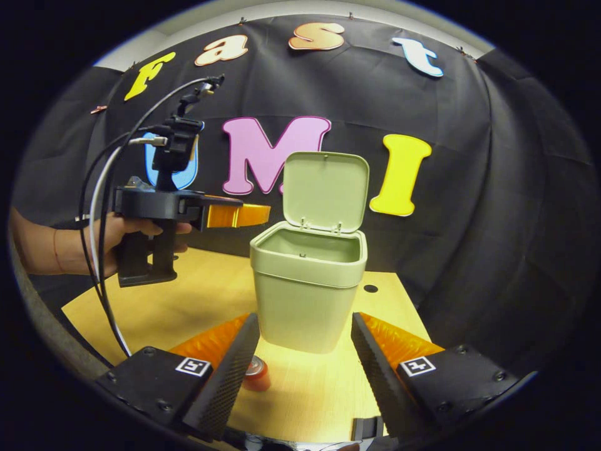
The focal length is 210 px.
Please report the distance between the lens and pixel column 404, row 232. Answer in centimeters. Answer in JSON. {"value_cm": 62.3}
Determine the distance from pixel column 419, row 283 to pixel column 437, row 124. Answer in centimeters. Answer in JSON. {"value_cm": 68.7}
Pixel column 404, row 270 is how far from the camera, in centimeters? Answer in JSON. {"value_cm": 69.2}
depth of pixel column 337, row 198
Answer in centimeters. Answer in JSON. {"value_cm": 43.3}
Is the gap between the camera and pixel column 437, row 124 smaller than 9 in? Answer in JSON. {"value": false}
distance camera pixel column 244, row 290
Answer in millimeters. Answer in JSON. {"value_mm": 589}
